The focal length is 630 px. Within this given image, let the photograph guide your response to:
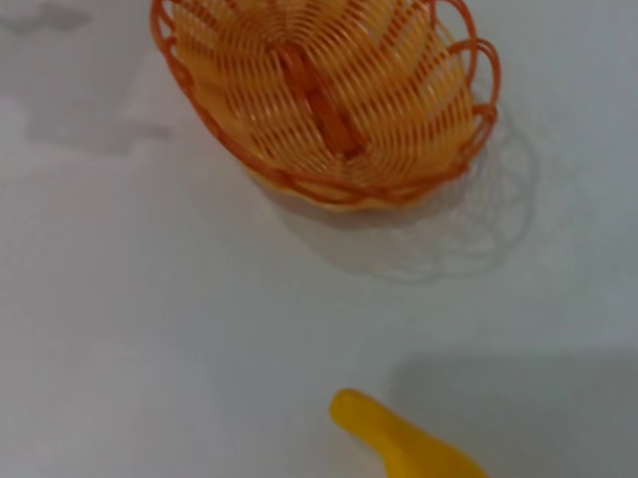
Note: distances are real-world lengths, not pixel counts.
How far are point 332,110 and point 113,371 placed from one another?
0.150 metres

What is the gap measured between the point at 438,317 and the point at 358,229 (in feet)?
0.166

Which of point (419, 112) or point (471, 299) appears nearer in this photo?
point (471, 299)

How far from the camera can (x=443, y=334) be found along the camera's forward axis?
24.5 cm

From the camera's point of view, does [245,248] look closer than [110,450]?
No

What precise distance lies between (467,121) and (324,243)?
0.078 metres

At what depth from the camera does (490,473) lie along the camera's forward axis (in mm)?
218

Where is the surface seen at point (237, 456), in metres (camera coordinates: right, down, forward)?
(-0.029, 0.077, 0.224)

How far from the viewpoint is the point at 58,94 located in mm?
317

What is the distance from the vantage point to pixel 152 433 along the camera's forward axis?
23.0 cm

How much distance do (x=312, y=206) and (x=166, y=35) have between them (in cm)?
12.2

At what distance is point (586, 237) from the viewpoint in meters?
0.264

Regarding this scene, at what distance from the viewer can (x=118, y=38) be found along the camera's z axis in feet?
1.101

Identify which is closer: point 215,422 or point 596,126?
point 215,422

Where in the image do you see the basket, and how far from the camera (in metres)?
(328, 93), 0.303 metres

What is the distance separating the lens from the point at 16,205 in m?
0.284

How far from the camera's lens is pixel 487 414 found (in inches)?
8.99

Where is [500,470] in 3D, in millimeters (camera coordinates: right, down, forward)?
(62, 79, 218)
